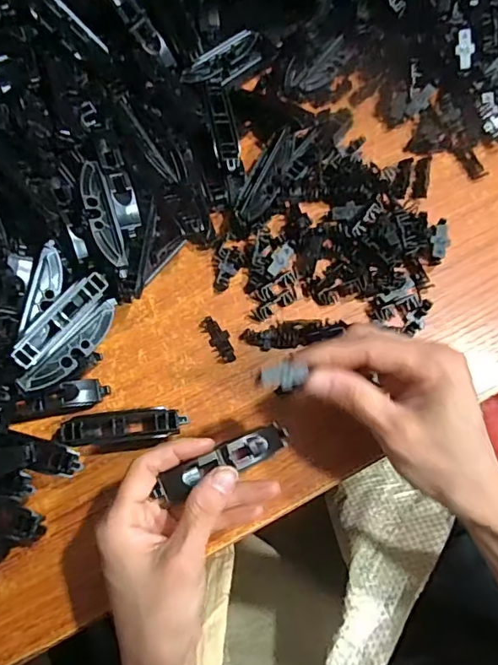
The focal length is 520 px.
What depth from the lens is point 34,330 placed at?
31.3 centimetres

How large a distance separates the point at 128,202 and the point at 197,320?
3.63 inches

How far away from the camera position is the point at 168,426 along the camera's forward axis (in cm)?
32.3

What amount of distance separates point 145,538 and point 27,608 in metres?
0.108

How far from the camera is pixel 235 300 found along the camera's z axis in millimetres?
372

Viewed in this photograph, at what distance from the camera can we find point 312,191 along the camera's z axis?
0.395 metres

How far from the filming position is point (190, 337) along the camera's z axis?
1.193 feet

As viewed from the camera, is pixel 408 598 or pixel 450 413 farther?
pixel 408 598

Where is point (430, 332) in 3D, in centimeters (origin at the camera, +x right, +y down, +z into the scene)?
(12.6, 0.0, 37.2)

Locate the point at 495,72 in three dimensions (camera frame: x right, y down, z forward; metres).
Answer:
(0.186, -0.197, 0.410)

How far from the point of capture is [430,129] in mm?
414

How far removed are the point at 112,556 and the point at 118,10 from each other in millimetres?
365

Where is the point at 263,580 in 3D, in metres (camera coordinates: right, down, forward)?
(0.013, 0.225, 0.470)

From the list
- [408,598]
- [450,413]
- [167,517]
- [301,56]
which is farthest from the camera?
[301,56]

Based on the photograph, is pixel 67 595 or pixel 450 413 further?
pixel 67 595

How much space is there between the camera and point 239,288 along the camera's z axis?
37.5cm

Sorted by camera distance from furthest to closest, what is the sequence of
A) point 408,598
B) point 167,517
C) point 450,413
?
point 408,598, point 167,517, point 450,413

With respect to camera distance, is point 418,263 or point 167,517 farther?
point 418,263

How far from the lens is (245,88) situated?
0.428 metres

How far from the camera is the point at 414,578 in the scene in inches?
14.63

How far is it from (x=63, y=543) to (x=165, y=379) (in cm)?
12.1

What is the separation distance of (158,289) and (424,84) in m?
0.263

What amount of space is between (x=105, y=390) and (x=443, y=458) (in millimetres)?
210
